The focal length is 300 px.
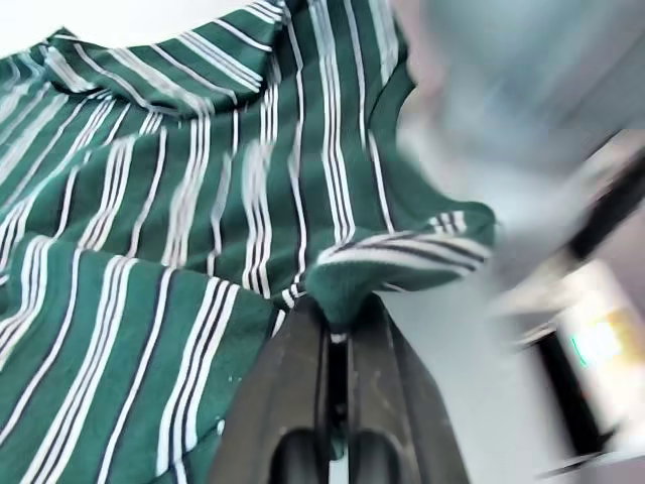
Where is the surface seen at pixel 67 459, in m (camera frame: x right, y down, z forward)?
(-0.103, 0.077, 0.118)

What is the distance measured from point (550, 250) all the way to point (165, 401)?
174 millimetres

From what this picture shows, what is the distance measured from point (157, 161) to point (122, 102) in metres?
0.090

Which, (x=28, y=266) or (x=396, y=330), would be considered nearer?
(x=396, y=330)

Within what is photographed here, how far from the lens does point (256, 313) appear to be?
4.50 inches

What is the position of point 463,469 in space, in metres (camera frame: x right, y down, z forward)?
(0.022, 0.034, 0.050)

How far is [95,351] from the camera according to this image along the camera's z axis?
12.3 cm

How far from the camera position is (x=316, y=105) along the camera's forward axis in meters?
0.185

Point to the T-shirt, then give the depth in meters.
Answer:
[152, 232], 0.148 meters

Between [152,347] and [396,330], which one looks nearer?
[396,330]

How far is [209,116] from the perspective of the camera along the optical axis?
19.8 centimetres

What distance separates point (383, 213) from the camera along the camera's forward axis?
14.5 cm

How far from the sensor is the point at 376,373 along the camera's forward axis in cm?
6.1

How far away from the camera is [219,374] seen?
0.344 feet

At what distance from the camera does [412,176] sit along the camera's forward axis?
154mm

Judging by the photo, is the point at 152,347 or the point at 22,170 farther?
the point at 22,170

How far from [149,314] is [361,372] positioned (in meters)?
0.095

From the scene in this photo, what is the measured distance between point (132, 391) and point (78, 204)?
11.8 centimetres
